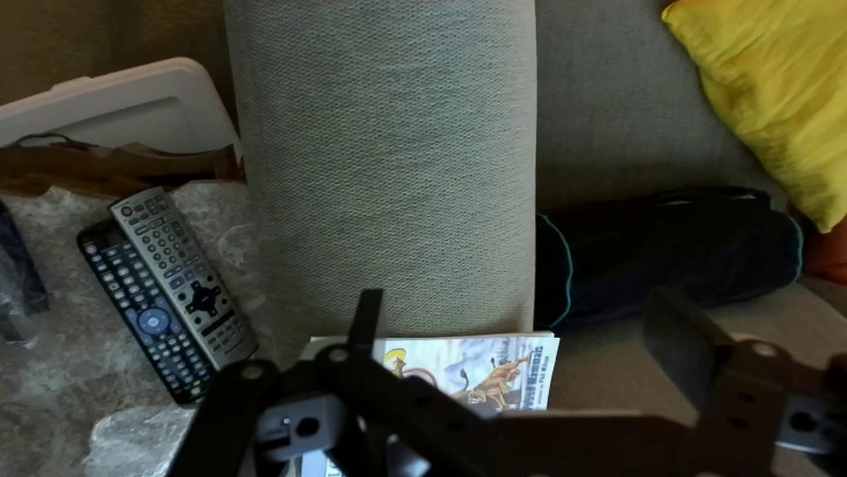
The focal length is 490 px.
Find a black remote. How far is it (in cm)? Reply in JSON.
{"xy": [180, 363], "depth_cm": 47.1}
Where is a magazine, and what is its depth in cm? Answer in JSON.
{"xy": [490, 370], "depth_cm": 44.8}
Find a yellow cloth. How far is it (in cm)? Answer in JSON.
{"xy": [765, 45], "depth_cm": 65.2}
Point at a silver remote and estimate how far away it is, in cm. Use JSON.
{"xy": [148, 217], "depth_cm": 43.5}
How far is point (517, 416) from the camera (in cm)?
9.6
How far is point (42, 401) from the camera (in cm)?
48.6
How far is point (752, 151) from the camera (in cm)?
76.9
